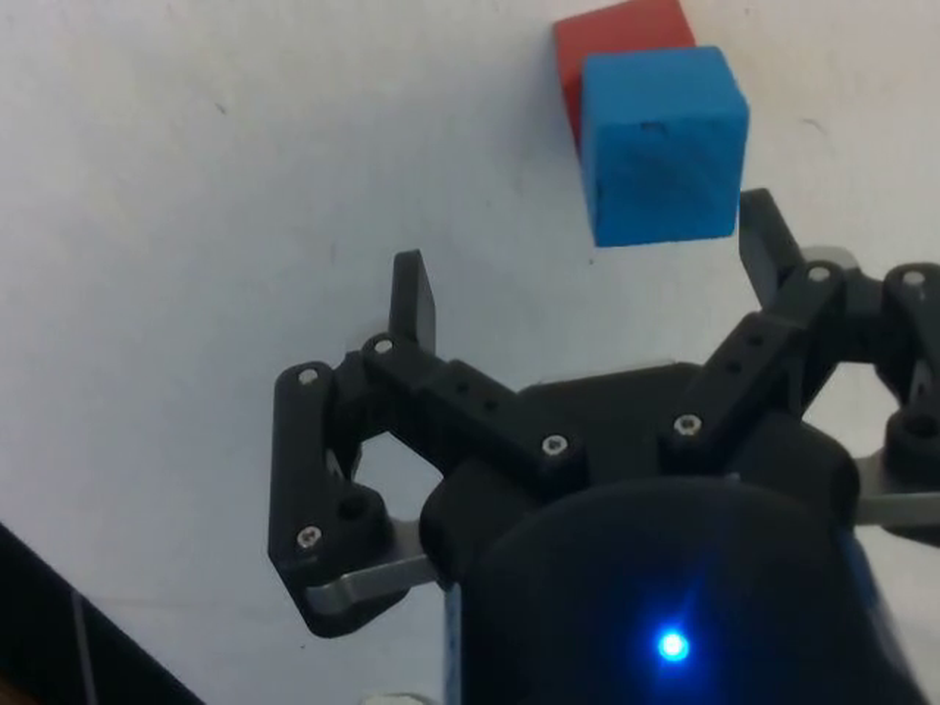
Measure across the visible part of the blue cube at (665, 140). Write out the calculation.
True span ≈ 6.6 cm
Edges: (659, 49), (672, 240)
Span in the image = √((672 - 659)² + (240 - 49)²) = 191 px
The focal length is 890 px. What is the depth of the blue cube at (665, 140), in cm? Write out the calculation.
Distance from the camera = focal length × true span / span in the image = 890 × 6.6 / 191 = 30.8 cm
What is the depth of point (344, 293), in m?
0.46
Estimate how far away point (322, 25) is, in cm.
36.5
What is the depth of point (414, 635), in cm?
69.0
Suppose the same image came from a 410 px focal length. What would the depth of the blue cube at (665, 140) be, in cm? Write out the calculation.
Distance from the camera = focal length × true span / span in the image = 410 × 6.6 / 191 = 14.2 cm
